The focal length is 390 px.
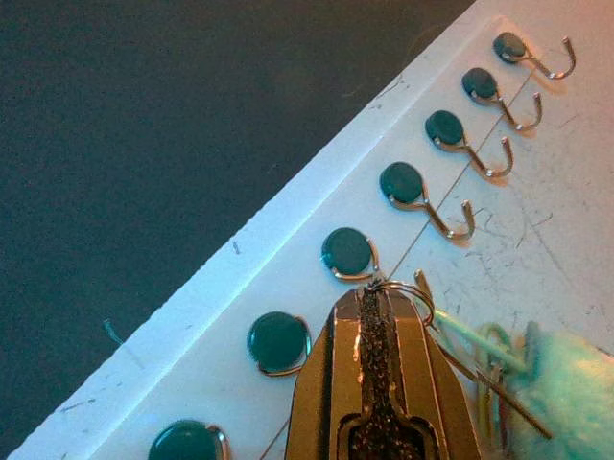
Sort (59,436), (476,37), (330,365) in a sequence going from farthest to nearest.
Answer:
(476,37) → (59,436) → (330,365)

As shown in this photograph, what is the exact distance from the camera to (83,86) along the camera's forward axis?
0.480 ft

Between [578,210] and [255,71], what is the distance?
173mm

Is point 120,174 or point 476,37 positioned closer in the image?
point 120,174

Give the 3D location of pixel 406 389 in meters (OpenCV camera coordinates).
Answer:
(0.018, 0.029, 0.072)

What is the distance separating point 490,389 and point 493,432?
0.013 meters

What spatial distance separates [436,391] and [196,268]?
9.1 cm

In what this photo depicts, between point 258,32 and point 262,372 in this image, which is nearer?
point 262,372

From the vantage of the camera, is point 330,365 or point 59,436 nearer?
point 330,365

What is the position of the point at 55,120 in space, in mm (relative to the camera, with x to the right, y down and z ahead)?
(-92, -40, 139)

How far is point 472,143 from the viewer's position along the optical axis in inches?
7.51

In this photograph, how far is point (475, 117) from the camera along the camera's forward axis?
19.8cm

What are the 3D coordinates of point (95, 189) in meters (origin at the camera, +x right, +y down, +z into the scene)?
(-0.075, -0.015, 0.135)

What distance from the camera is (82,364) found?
0.385ft

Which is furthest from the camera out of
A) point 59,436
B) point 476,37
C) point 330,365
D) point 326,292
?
point 476,37

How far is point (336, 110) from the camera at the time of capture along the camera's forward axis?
0.574 ft

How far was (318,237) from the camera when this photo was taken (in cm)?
15.1

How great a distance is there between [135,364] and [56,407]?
23 millimetres

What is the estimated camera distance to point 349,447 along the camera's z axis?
6.6 centimetres

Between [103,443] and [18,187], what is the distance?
8.6 cm

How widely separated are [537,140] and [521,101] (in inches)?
0.98

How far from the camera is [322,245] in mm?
148

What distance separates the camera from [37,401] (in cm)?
11.2
